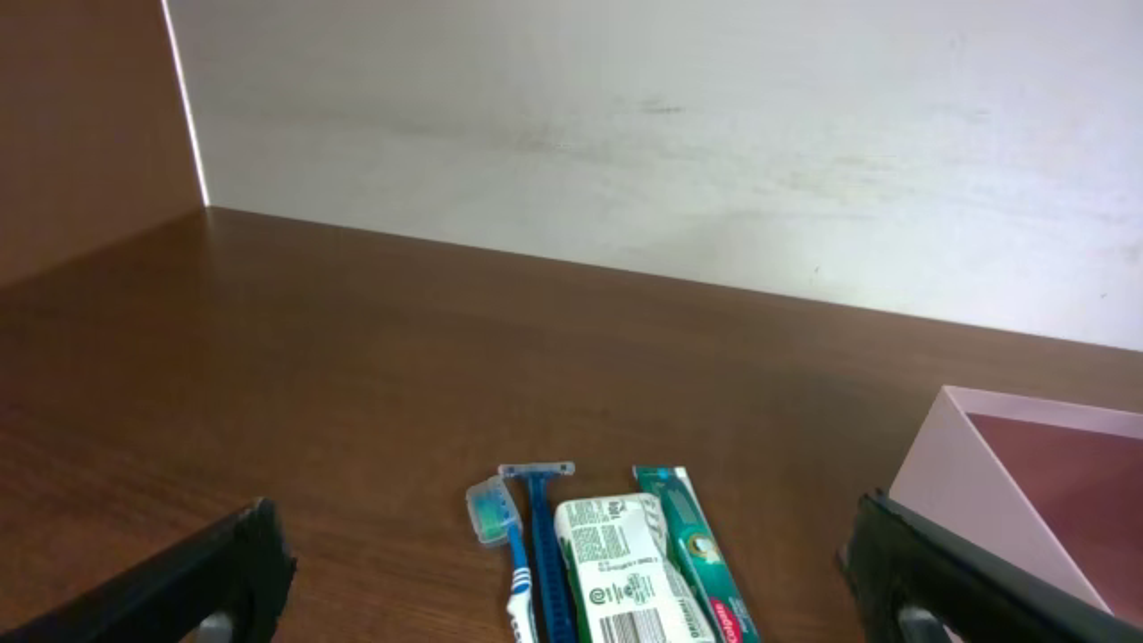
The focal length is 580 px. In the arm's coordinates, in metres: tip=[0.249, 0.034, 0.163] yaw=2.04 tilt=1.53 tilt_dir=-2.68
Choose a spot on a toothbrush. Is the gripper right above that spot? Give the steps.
Toothbrush: pixel (493, 515)
Where the gripper would land: below the picture
Error right in the picture ~ -0.025 m
Error up in the picture ~ 0.157 m
Picture right, in the arm's axes = (cos(yaw), sin(yaw)) = (cos(2.04), sin(2.04)) = (-0.452, 0.892)
Picture up, in the arm's axes = (-sin(yaw), cos(yaw)) = (-0.892, -0.452)
Move = error right * picture right + error up * picture up = -0.025 * (-0.452, 0.892) + 0.157 * (-0.892, -0.452) = (-0.129, -0.093) m
Goal = tip + move = (0.249, 0.034) + (-0.129, -0.093) = (0.120, -0.059) m
Distance to move = sqrt((-0.129)**2 + (-0.093)**2) = 0.159 m
Lined up (within 0.02 m)? 0.159 >= 0.02, so no
